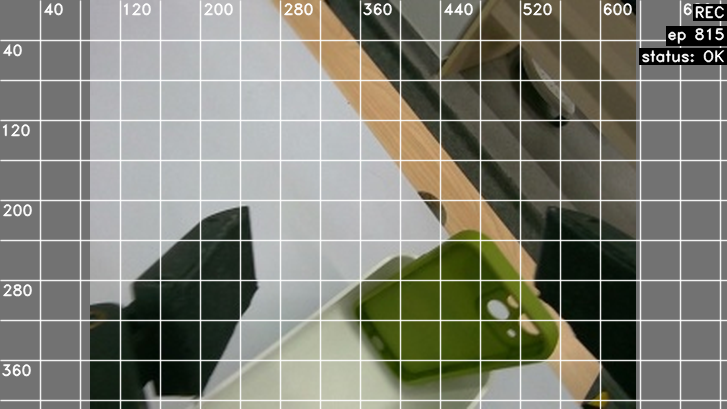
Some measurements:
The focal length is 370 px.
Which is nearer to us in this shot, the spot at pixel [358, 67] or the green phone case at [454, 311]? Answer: Looking at the spot at pixel [358, 67] and the green phone case at [454, 311], the camera sits closer to the green phone case at [454, 311].
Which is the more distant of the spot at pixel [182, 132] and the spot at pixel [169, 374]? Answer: As for the spot at pixel [182, 132] and the spot at pixel [169, 374], the farther away is the spot at pixel [182, 132].
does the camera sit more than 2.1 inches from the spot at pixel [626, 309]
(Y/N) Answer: Y.
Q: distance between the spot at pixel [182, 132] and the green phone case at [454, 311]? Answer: The distance from the spot at pixel [182, 132] to the green phone case at [454, 311] is 11 inches.
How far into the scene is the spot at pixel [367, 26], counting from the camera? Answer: In camera coordinates, the spot at pixel [367, 26] has a depth of 62 inches.
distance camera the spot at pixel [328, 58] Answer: The z-distance from the camera to the spot at pixel [328, 58] is 18 inches.
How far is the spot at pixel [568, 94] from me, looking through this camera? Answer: The camera sees the spot at pixel [568, 94] at a depth of 48 inches.
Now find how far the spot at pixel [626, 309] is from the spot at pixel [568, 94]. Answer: distance from the spot at pixel [568, 94] to the spot at pixel [626, 309] is roughly 54 inches
